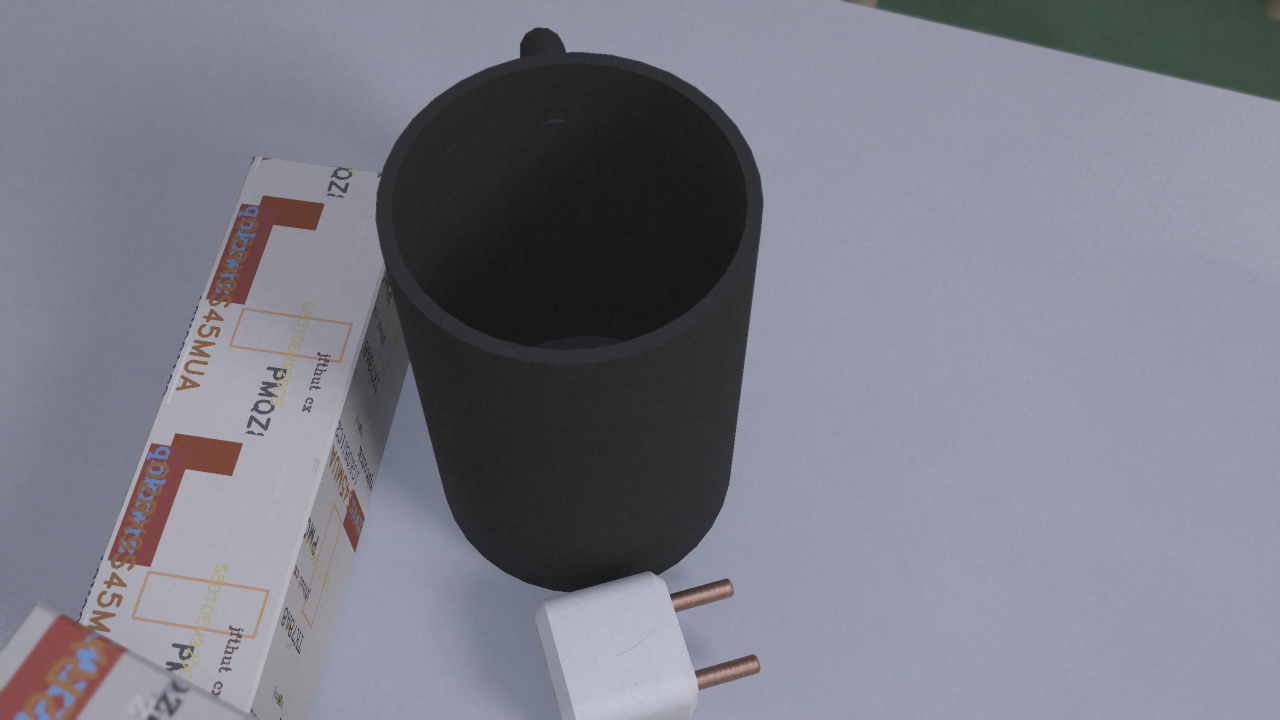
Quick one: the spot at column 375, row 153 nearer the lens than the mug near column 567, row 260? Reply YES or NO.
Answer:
NO.
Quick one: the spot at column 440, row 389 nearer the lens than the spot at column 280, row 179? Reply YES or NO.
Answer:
YES.
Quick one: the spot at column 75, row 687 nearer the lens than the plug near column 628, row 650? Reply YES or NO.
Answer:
YES.
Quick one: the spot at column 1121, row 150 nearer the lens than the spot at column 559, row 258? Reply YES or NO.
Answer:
NO.
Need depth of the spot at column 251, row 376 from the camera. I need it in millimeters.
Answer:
328mm.
